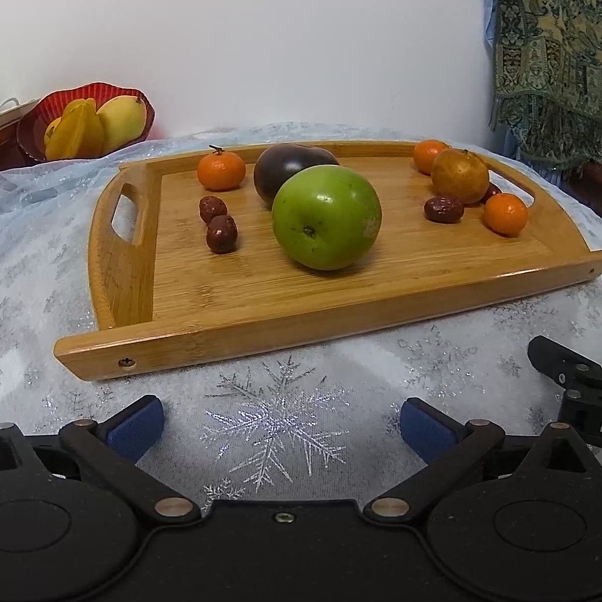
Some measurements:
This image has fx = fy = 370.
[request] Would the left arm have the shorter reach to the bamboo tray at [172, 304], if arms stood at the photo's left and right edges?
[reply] yes
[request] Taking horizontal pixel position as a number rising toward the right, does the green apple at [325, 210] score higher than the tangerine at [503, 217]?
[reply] no
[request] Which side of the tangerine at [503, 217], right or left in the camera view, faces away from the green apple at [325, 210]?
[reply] right
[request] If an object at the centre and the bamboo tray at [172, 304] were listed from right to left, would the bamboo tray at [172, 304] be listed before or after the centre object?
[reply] after
